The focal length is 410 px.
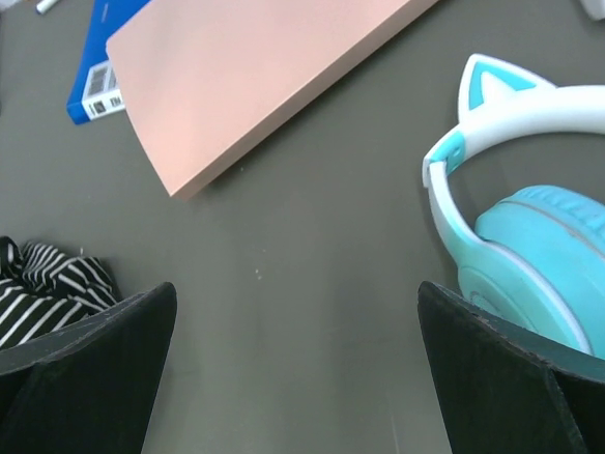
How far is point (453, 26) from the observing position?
283 mm

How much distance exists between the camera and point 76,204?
38.1 cm

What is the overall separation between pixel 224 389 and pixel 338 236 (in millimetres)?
126

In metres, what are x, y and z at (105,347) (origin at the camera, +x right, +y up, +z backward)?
(-0.047, -0.029, -0.096)

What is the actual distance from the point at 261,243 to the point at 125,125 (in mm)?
202

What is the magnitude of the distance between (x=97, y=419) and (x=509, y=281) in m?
0.149

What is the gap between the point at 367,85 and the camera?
0.295 metres

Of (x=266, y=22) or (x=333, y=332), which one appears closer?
(x=333, y=332)

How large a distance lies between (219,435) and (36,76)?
1.520 feet

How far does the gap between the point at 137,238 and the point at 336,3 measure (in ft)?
0.777

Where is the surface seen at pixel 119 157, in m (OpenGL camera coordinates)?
(-0.170, 0.065, -0.378)

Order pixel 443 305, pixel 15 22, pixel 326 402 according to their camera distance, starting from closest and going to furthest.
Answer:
pixel 443 305 → pixel 326 402 → pixel 15 22

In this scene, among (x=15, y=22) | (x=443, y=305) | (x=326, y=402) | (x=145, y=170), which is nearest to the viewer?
(x=443, y=305)

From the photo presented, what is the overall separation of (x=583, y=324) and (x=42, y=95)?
0.540m

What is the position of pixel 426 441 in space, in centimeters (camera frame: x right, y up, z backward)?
(6.6, -11.4, -21.1)

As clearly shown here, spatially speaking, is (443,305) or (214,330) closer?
(443,305)

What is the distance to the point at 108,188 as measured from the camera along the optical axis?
1.213 feet

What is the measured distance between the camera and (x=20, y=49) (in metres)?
0.515

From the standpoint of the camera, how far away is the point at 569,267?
0.148 meters

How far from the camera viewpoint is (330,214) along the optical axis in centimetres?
27.4

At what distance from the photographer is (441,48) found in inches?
11.06

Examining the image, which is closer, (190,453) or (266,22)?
(190,453)

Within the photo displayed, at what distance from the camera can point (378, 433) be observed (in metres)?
0.221
